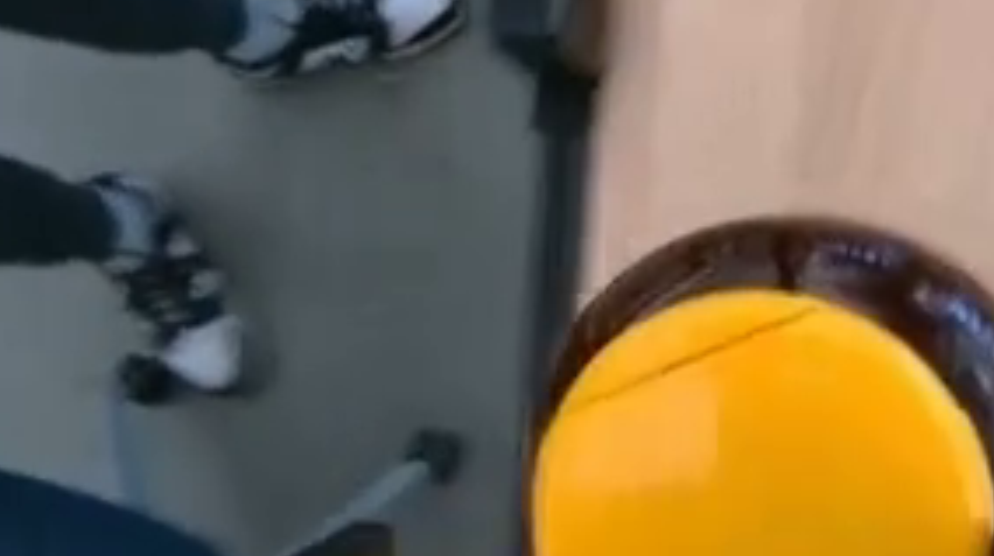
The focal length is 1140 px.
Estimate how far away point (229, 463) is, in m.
1.315
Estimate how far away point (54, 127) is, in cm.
137.8
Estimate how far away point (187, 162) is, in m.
1.331
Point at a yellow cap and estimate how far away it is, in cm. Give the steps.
Position in the image: (764, 484)
Edge pixels: (533, 522), (992, 522)
Apparent span = 992 - 533 = 459 px
Actual span ≈ 4.5 cm
Depth = focal length × actual span / apparent span = 1140 × 4.5 / 459 = 11.2 cm
